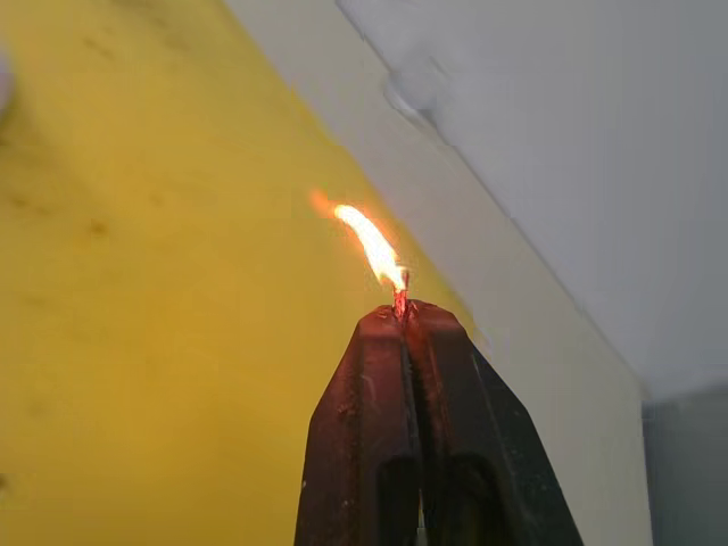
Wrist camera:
Measured from the camera, the farther of the burning match located at x=399, y=299 and the surface at x=463, y=389 is the burning match located at x=399, y=299.
The straight-line distance between the surface at x=386, y=208 and the surface at x=334, y=393 is 32.5 cm.
Relative to the camera, the surface at x=403, y=101 sits at a depth of 55.0 cm.
Given the surface at x=412, y=232 and the surface at x=435, y=379, the farther one from the lens is the surface at x=412, y=232.
